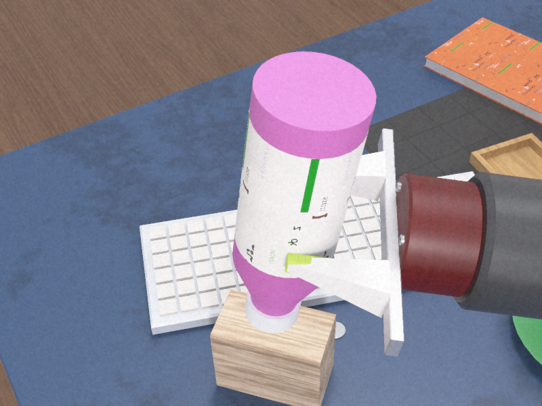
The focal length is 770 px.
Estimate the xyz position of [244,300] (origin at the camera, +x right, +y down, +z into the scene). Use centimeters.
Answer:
(-2.1, 8.0, 63.1)

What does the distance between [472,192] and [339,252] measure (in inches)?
15.47

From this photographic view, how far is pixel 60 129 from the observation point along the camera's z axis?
84.38 inches

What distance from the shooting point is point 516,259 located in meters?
0.340

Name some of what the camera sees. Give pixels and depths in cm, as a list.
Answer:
- bottle [297,175]: 31.4 cm
- block [274,356]: 60.1 cm

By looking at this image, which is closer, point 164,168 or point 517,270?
point 517,270

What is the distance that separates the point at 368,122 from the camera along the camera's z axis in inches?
12.24

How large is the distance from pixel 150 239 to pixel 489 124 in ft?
1.377

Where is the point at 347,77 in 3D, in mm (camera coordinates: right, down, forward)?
(32, -53, 321)

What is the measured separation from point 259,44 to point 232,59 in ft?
0.383

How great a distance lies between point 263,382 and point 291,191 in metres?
0.347

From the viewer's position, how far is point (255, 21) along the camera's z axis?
251.6cm

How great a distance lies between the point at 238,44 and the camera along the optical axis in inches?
95.38

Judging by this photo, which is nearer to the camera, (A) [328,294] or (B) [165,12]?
(A) [328,294]

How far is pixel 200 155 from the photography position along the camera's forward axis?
872 mm

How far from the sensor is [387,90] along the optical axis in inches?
37.42

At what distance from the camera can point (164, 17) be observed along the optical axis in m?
2.544

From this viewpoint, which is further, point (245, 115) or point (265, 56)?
point (265, 56)
